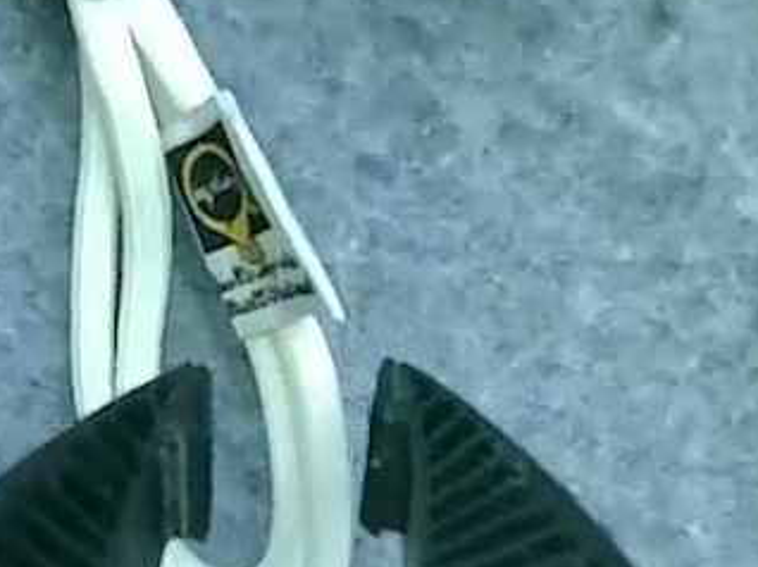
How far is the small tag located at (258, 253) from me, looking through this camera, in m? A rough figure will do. 0.13 metres.
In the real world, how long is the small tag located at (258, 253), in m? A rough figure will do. 0.03 metres.
